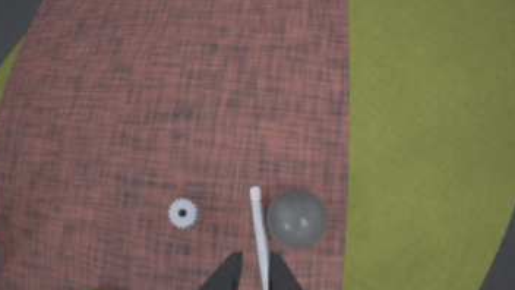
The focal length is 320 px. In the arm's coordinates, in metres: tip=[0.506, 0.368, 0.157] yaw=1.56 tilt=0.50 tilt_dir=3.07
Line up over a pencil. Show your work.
Pencil: at (261, 243)
Going straight down, the gripper lands at: (258, 250)
Offset right in the image ≈ 0.002 m
Offset up in the image ≈ 0.005 m
Image right, in the arm's axes = (cos(yaw), sin(yaw)) = (cos(1.56), sin(1.56)) = (0.011, 1.000)
Image up, in the arm's axes = (-sin(yaw), cos(yaw)) = (-1.000, 0.011)
Move = offset right · image right + offset up · image up = 0.002 · (0.011, 1.000) + 0.005 · (-1.000, 0.011) = (-0.005, 0.002) m
Goal = tip + move = (0.506, 0.368) + (-0.005, 0.002) = (0.501, 0.370) m
Length of the move = √((-0.005)² + 0.002²) = 0.005 m
Lined up to begin with (within 0.02 m)? 0.005 < 0.02, so yes
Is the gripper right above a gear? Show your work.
Gear: at (189, 218)
Going straight down, the gripper lands at: (258, 250)
Offset right in the image ≈ -0.049 m
Offset up in the image ≈ 0.020 m
Image right, in the arm's axes = (cos(yaw), sin(yaw)) = (cos(1.56), sin(1.56)) = (0.011, 1.000)
Image up, in the arm's axes = (-sin(yaw), cos(yaw)) = (-1.000, 0.011)
Move = offset right · image right + offset up · image up = -0.049 · (0.011, 1.000) + 0.020 · (-1.000, 0.011) = (-0.021, -0.049) m
Goal = tip + move = (0.506, 0.368) + (-0.021, -0.049) = (0.485, 0.319) m
Length of the move = √((-0.021)² + (-0.049)²) = 0.053 m
Lined up (within 0.02 m)? 0.053 ≥ 0.02, so no
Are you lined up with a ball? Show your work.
Ball: at (297, 218)
Going straight down, the gripper lands at: (258, 250)
Offset right in the image ≈ 0.025 m
Offset up in the image ≈ 0.021 m
Image right, in the arm's axes = (cos(yaw), sin(yaw)) = (cos(1.56), sin(1.56)) = (0.011, 1.000)
Image up, in the arm's axes = (-sin(yaw), cos(yaw)) = (-1.000, 0.011)
Move = offset right · image right + offset up · image up = 0.025 · (0.011, 1.000) + 0.021 · (-1.000, 0.011) = (-0.021, 0.025) m
Goal = tip + move = (0.506, 0.368) + (-0.021, 0.025) = (0.485, 0.393) m
Length of the move = √((-0.021)² + 0.025²) = 0.033 m
Lined up (within 0.02 m)? 0.033 ≥ 0.02, so no
